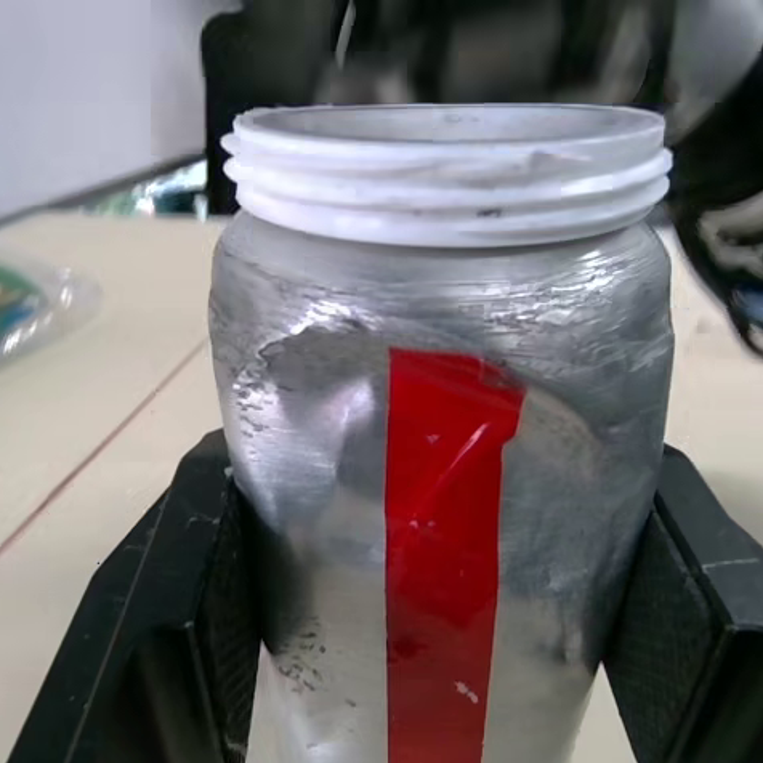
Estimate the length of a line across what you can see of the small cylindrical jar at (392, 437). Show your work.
True span ≈ 4.6 cm
Edge pixels: (226, 437), (662, 437)
Apparent span = 662 - 226 = 436 px
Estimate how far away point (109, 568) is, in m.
0.064
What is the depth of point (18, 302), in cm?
40.8
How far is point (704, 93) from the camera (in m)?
0.186
